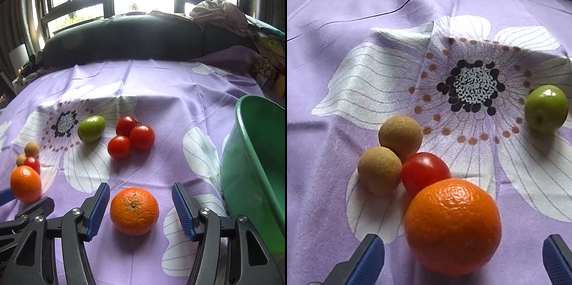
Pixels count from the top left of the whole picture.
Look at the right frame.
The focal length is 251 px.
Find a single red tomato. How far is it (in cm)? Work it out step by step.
Location: (424, 171)
Edge pixels: (402, 181), (442, 160)
Size in pixels = sqrt((442 - 402)^2 + (181 - 160)^2) = 45 px
Real size ≈ 2.4 cm
Depth = focal length * real size / size in pixels = 251 * 2.4 / 45 = 13.4 cm
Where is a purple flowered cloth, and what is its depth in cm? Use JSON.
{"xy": [507, 8], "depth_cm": 28.1}
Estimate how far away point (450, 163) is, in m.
0.162
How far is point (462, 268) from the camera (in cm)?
10.1
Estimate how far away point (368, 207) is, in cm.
13.3
